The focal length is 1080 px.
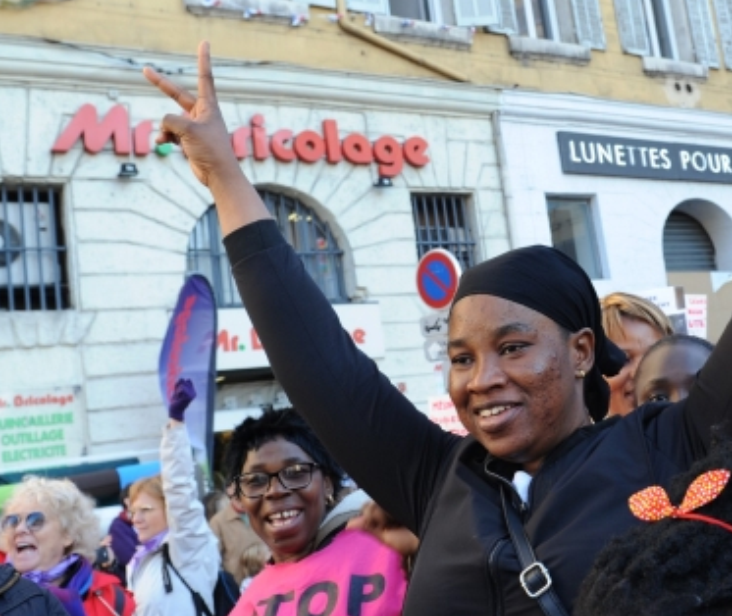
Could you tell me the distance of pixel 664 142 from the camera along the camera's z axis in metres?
14.6

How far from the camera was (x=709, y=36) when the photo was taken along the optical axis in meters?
15.4

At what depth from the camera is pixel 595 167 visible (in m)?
13.6

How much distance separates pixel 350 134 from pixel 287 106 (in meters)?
0.77

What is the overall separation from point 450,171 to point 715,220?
16.3 feet

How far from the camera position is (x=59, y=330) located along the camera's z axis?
9569 millimetres

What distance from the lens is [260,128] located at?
11.1m

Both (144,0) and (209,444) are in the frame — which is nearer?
(209,444)

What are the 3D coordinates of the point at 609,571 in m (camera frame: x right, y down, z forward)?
(0.36, 0.39, 1.61)

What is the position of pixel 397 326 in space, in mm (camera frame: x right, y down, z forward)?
(338, 199, 11586)

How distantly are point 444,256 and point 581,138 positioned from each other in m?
7.30

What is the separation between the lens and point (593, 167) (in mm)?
13620

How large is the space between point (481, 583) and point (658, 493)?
368mm

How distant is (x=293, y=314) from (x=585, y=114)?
473 inches

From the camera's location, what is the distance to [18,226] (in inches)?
383

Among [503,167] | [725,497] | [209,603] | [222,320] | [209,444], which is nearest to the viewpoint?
[725,497]

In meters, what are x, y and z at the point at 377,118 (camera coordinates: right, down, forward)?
(0.13, -2.11, 12.00)

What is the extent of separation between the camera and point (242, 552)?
528 cm

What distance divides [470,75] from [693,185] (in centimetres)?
406

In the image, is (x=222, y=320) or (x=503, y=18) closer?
(x=222, y=320)

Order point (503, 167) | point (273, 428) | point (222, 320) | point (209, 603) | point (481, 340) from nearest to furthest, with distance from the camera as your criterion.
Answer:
point (481, 340) < point (273, 428) < point (209, 603) < point (222, 320) < point (503, 167)

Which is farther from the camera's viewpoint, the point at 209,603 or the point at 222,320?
the point at 222,320

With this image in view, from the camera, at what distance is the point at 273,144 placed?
1110 cm
